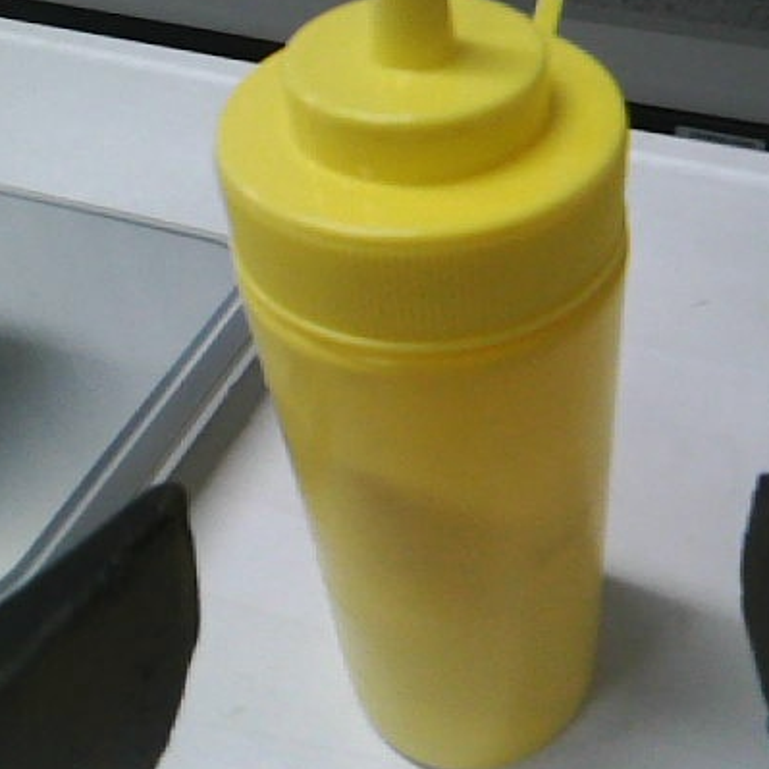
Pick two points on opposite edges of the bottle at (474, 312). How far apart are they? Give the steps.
True span: about 5.7 cm
Edges: (247, 312), (623, 312)
Span in the image = 623 - 247 = 376 px
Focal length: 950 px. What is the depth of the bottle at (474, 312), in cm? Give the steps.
Depth = focal length * true span / span in the image = 950 * 5.7 / 376 = 14.4 cm
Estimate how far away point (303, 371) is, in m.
0.138
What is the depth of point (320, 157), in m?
0.127
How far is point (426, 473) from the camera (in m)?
0.146
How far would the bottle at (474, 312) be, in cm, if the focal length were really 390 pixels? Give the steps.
Depth = focal length * true span / span in the image = 390 * 5.7 / 376 = 5.9 cm
